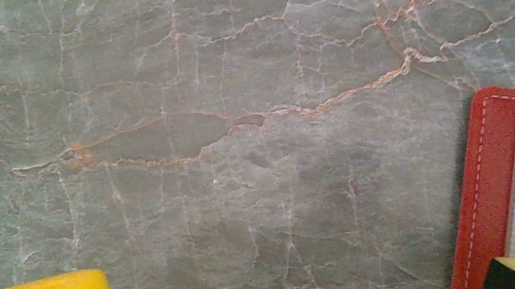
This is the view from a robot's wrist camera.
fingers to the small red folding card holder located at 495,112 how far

About 8.3 centimetres straight-line.

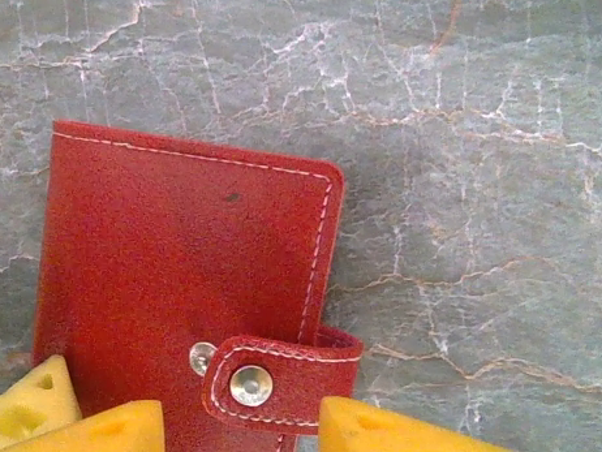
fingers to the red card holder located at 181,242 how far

About 4.7 centimetres straight-line.

